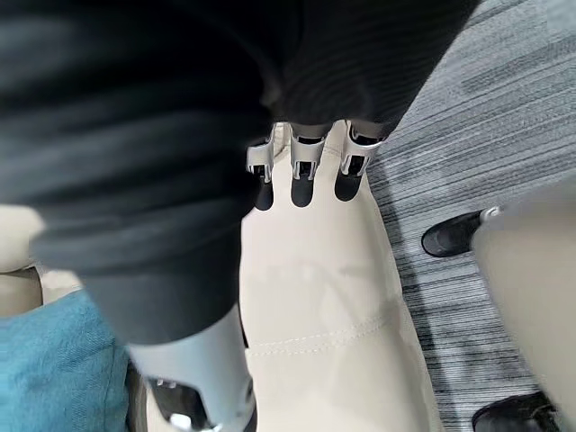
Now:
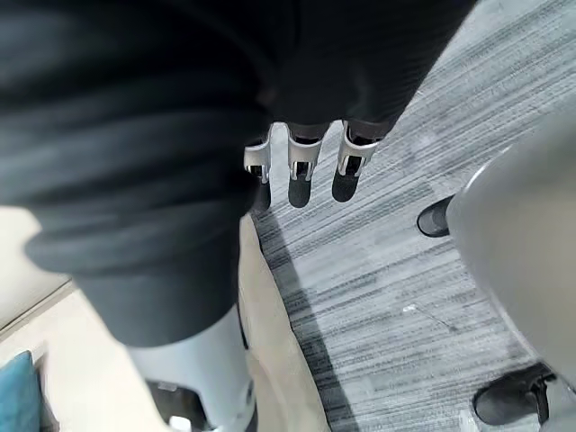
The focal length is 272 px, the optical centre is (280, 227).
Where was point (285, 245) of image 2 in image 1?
[387, 204]
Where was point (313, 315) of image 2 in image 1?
[413, 288]
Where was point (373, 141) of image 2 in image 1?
on the gripper
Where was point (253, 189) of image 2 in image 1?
on the gripper
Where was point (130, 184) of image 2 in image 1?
on the gripper
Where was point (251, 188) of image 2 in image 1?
on the gripper
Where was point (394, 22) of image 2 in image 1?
on the gripper
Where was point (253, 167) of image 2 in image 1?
on the gripper
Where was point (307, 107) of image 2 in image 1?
on the gripper
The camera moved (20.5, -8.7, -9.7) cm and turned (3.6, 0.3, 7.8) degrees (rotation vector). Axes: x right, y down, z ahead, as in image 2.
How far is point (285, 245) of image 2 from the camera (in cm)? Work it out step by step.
Match in image 1: (387, 204)
Lens distortion: small
With the camera's turn undone = (387, 204) rotated by (-3.6, -0.3, -7.8) degrees = (382, 207)
Parallax in x = 382 - 285 = 97 px
Pixels from centre = 382 - 280 = 102 px
Depth = (focal length * move right - pixels from centre * move ahead) / parallax = (272 * 20.5 - 102 * (-9.7)) / 97 = (5576 - (-989.4)) / 97 = 6565.4 / 97 = 67.7 cm
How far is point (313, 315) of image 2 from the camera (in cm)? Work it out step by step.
Match in image 1: (413, 288)
Lens distortion: small
With the camera's turn undone = (413, 288) rotated by (-3.6, -0.3, -7.8) degrees = (421, 287)
Parallax in x = 421 - 313 = 108 px
Pixels from centre = 421 - 280 = 141 px
Depth = (focal length * move right - pixels from centre * move ahead) / parallax = (272 * 20.5 - 141 * (-9.7)) / 108 = (5576 - (-1367.7)) / 108 = 6943.7 / 108 = 64.3 cm
